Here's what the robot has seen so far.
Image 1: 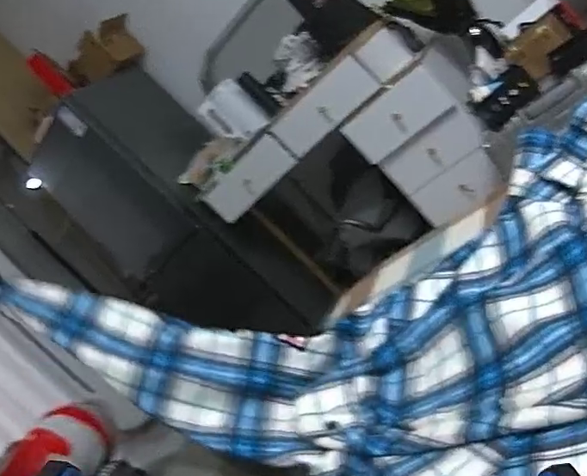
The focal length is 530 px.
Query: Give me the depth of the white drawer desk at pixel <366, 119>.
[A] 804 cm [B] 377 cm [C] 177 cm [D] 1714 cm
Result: C
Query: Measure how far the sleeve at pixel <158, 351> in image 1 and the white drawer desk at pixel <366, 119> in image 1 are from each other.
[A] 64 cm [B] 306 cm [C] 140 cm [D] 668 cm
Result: C
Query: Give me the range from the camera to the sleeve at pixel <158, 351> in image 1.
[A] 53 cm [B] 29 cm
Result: A
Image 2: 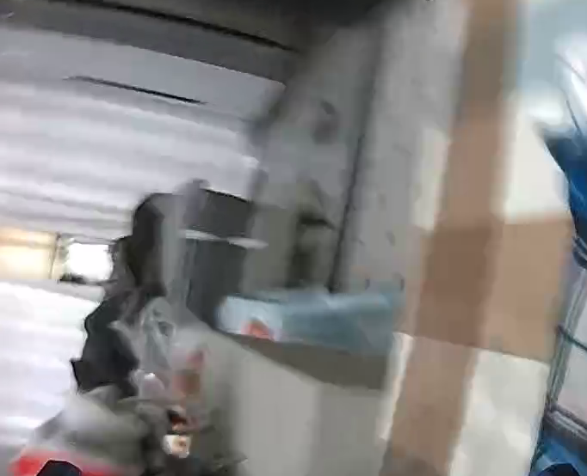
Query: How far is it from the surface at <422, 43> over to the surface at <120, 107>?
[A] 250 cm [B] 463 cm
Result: A
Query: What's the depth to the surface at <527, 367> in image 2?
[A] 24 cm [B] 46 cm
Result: A
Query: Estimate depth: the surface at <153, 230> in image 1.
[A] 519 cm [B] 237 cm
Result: B
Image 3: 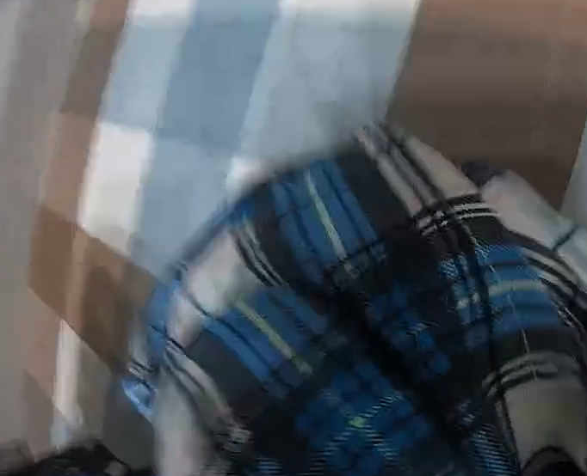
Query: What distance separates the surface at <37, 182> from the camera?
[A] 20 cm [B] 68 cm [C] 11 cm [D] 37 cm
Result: D
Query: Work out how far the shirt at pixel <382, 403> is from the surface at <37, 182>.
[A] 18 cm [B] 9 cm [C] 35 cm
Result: C
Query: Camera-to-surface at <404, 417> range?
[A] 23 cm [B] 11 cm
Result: B
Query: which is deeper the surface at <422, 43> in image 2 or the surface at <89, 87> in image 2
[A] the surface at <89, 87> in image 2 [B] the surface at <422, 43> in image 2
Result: A
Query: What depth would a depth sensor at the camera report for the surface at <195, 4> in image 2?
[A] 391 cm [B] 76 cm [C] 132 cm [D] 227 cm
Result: D
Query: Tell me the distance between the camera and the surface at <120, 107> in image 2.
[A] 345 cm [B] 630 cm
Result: A
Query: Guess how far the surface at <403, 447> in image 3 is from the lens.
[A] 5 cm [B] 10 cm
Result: B
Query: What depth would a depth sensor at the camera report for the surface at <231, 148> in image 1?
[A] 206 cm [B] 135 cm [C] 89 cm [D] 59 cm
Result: A
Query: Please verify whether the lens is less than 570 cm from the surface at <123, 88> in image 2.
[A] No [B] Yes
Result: B
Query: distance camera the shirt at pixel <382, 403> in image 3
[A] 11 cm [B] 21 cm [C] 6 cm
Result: A
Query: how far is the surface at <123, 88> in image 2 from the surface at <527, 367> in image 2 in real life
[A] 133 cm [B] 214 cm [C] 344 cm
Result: C
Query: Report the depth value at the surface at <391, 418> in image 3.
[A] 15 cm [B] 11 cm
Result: B
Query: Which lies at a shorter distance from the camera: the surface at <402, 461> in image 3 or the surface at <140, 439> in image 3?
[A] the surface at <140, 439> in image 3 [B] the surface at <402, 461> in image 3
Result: B
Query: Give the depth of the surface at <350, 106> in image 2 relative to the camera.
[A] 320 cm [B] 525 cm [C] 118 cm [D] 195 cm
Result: D
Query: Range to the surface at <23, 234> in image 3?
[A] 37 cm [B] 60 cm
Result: A
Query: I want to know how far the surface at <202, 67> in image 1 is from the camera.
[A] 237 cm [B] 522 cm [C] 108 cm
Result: A
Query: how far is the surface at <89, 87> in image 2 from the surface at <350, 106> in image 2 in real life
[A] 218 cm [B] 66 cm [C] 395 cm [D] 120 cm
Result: A
